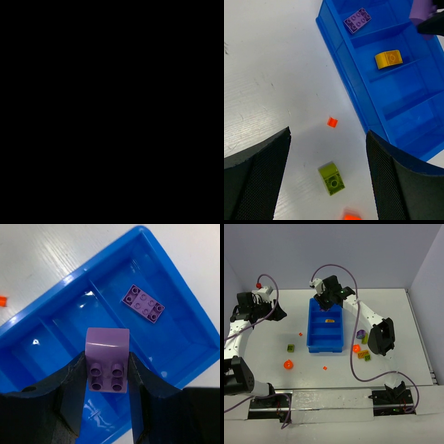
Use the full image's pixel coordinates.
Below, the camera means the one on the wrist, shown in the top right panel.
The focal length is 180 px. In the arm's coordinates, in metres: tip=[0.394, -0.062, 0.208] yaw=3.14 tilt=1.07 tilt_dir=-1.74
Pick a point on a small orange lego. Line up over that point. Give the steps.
Small orange lego: pixel (331, 121)
Where the gripper would land: (301, 137)
Gap right in the image ≈ 0.057 m
Gap up in the image ≈ 0.031 m
Image right, in the arm's axes = (cos(yaw), sin(yaw)) = (cos(3.14), sin(3.14)) = (-1.000, 0.002)
Image up, in the arm's axes = (-sin(yaw), cos(yaw)) = (-0.002, -1.000)
Move = gap right × image right + gap up × image up = 0.057 × (-1.000, 0.002) + 0.031 × (-0.002, -1.000) = (-0.057, -0.031) m
New position = tip + move = (0.394, -0.062) + (-0.057, -0.031) = (0.337, -0.093) m
Distance to move = √((-0.057)² + (-0.031)²) = 0.065 m
Lined up already (within 0.02 m)? 0.065 ≥ 0.02, so no
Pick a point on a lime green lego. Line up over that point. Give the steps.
Lime green lego: pixel (331, 178)
Where the gripper would land: (301, 137)
Gap right in the image ≈ 0.056 m
Gap up in the image ≈ -0.074 m
Image right, in the arm's axes = (cos(yaw), sin(yaw)) = (cos(3.14), sin(3.14)) = (-1.000, 0.002)
Image up, in the arm's axes = (-sin(yaw), cos(yaw)) = (-0.002, -1.000)
Move = gap right × image right + gap up × image up = 0.056 × (-1.000, 0.002) + (-0.074) × (-0.002, -1.000) = (-0.056, 0.074) m
New position = tip + move = (0.394, -0.062) + (-0.056, 0.074) = (0.338, 0.012) m
Distance to move = √((-0.056)² + 0.074²) = 0.093 m
Lined up already (within 0.02 m)? 0.093 ≥ 0.02, so no
